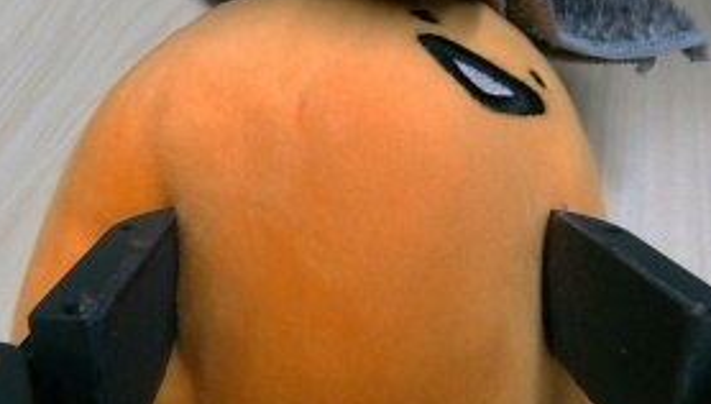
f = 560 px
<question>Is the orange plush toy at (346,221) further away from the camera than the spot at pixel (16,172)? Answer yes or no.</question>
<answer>No</answer>
